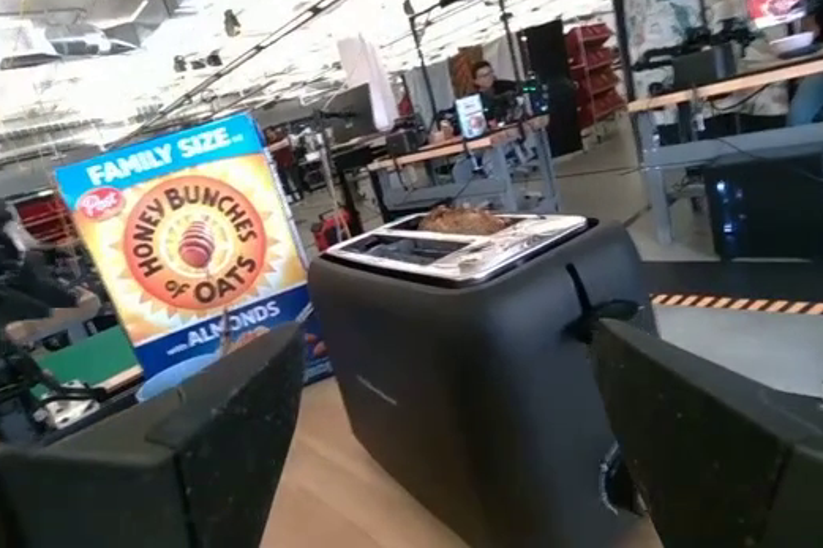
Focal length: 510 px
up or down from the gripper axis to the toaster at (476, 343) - Down.
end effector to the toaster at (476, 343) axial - 12 centimeters.
